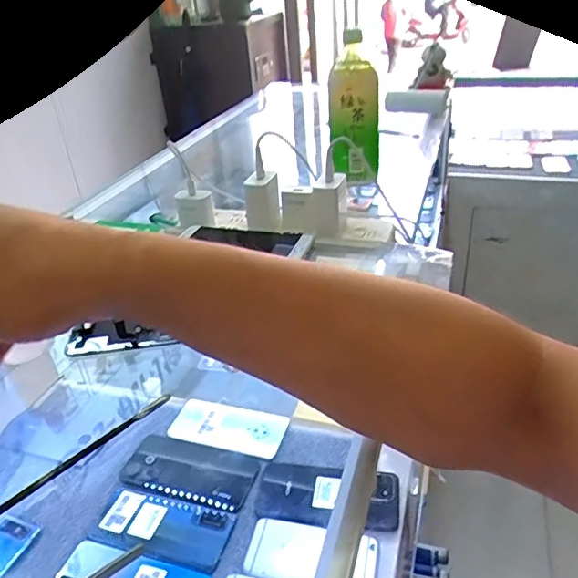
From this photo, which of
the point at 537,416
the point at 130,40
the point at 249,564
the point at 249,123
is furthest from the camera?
the point at 249,123

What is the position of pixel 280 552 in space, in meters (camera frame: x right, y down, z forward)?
(-0.009, 0.277, 0.554)

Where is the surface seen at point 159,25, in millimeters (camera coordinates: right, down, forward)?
(-545, -1107, 2208)

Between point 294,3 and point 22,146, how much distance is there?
1.353 meters

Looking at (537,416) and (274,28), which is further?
(274,28)

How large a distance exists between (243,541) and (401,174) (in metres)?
0.763

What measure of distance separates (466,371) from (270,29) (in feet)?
7.674

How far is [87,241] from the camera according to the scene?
0.259 meters

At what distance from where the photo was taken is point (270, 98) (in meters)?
2.615

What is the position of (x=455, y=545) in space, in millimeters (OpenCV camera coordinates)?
(319, 492, 1010)

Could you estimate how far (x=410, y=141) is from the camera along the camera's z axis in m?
0.978

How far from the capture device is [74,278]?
10.04 inches

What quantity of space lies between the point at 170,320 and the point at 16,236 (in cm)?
8.5

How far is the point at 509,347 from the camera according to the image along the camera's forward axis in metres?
0.295

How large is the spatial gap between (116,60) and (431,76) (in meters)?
1.427

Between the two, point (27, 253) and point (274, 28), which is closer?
point (27, 253)

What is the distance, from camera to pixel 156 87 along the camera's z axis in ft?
7.535

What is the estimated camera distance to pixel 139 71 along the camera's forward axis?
220.7 centimetres

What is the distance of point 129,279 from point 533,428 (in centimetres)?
22.6

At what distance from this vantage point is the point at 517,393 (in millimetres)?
289

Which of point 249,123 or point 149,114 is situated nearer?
point 149,114

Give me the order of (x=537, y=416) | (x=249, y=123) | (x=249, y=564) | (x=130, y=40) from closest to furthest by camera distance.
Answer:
(x=537, y=416)
(x=249, y=564)
(x=130, y=40)
(x=249, y=123)

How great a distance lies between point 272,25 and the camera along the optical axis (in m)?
2.305
